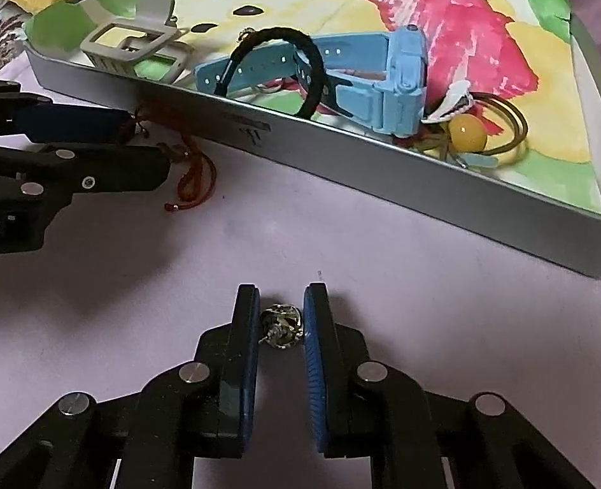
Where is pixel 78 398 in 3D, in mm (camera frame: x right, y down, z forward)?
(-43, 32, 65)

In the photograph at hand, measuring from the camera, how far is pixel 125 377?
0.378 ft

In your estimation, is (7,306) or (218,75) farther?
(218,75)

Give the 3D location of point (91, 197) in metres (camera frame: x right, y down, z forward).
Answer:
(-0.092, -0.019, 0.155)

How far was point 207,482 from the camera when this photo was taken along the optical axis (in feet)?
0.325

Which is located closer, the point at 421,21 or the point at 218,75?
the point at 218,75

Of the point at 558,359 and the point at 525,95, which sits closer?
the point at 558,359

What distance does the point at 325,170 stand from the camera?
15.1 centimetres

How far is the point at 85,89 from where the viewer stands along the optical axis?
17.8 cm

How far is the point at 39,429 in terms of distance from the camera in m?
0.055

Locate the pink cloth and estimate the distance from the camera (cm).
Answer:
[463, 315], 12.8 cm

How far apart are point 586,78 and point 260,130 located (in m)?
0.218

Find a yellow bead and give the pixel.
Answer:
(466, 136)

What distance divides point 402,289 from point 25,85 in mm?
276

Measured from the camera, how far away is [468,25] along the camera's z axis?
0.237 meters

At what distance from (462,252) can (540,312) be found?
0.040 metres

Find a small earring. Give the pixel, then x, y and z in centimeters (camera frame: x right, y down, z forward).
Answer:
[284, 327], at (-0.5, 2.6, 12.2)

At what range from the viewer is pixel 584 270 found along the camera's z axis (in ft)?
0.426

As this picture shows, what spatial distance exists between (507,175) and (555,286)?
0.055 metres

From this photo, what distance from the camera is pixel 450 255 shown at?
14.0 centimetres
